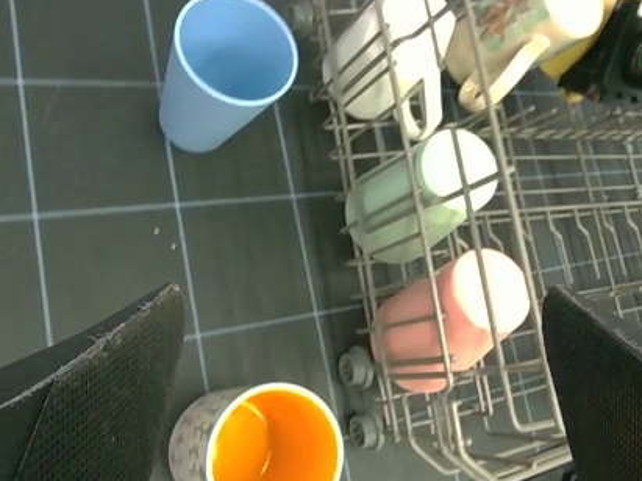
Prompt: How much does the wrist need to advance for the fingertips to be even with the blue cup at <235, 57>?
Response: approx. 33.2 centimetres

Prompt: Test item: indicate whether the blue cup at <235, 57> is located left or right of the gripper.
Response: left

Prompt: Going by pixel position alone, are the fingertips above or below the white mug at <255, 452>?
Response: above

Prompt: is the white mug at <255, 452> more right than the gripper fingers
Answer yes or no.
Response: no

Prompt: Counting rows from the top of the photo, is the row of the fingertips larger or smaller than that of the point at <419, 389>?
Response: smaller

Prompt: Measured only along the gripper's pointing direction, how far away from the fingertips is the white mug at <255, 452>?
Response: approx. 8.7 centimetres

